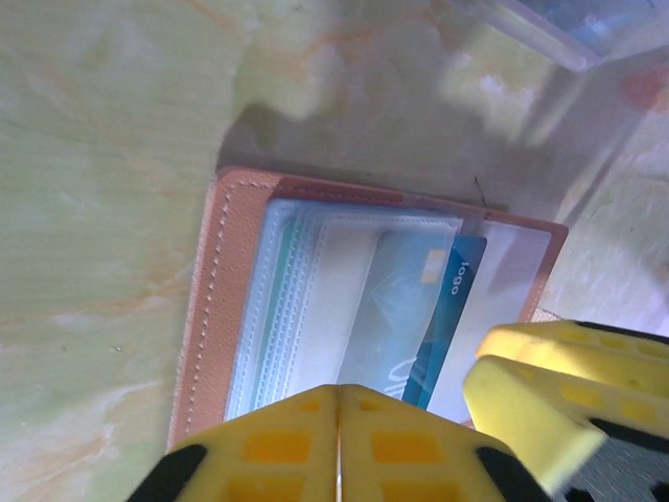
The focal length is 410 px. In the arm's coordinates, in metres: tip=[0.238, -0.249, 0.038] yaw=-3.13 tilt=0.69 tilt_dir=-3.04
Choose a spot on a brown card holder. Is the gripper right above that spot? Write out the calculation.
Brown card holder: at (209, 314)
Where the gripper would land: (301, 345)
Gap right in the picture ≈ -0.021 m
Gap up in the picture ≈ 0.014 m
Picture right, in the arm's axes = (cos(yaw), sin(yaw)) = (cos(-3.13), sin(-3.13)) = (-1.000, -0.012)
Picture up, in the arm's axes = (-sin(yaw), cos(yaw)) = (0.012, -1.000)
Move = gap right × picture right + gap up × picture up = -0.021 × (-1.000, -0.012) + 0.014 × (0.012, -1.000) = (0.021, -0.014) m
New position = tip + move = (0.238, -0.249) + (0.021, -0.014) = (0.259, -0.263) m
Distance to move = √(0.021² + (-0.014)²) = 0.025 m
Lined up (within 0.02 m)? 0.025 ≥ 0.02, so no
